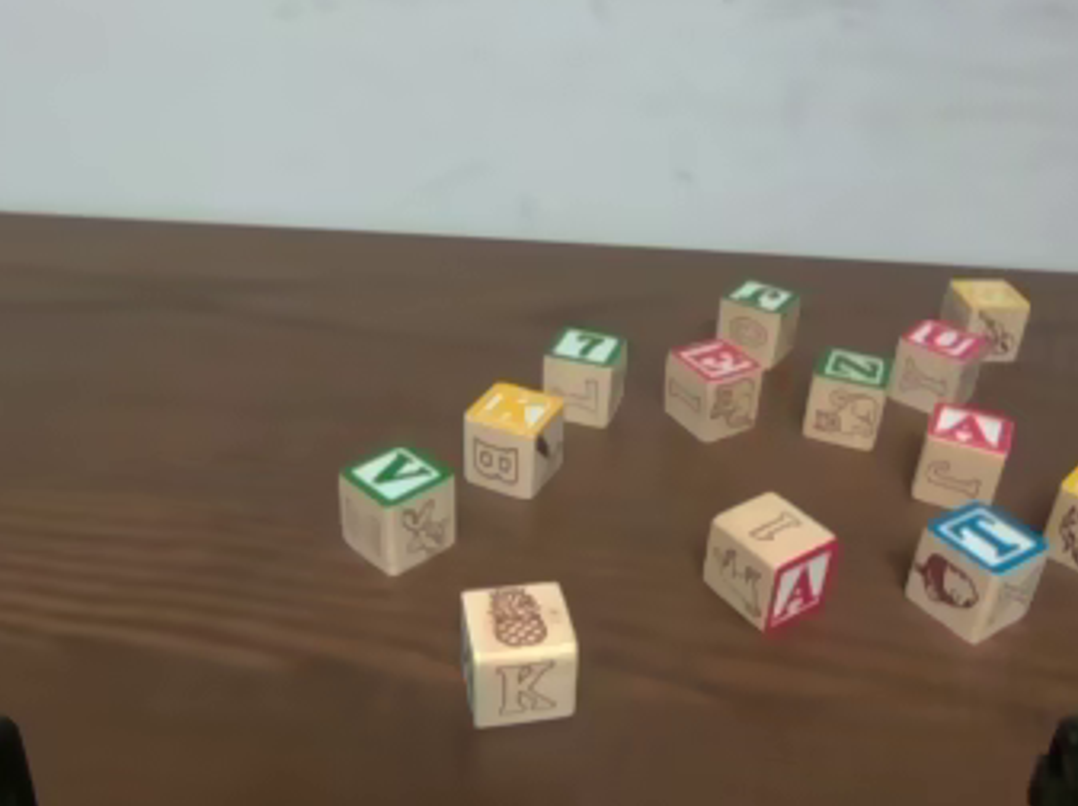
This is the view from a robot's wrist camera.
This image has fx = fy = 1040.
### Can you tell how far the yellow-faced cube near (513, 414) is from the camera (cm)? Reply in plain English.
The estimated depth of the yellow-faced cube near (513, 414) from the camera is 39.8 centimeters.

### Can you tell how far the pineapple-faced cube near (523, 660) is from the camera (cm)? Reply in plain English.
The estimated depth of the pineapple-faced cube near (523, 660) from the camera is 29.4 centimeters.

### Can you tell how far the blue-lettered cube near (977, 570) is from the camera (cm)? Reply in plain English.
The estimated depth of the blue-lettered cube near (977, 570) from the camera is 33.1 centimeters.

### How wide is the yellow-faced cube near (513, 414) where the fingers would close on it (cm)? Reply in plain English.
A gripper closing on the yellow-faced cube near (513, 414) needs an opening of about 3.7 centimeters.

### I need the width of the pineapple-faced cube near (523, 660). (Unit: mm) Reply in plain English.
The real-world width of the pineapple-faced cube near (523, 660) is close to 32 millimeters.

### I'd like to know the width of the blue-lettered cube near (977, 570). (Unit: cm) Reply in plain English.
Width-wise, the blue-lettered cube near (977, 570) comes in at 3.8 centimeters.

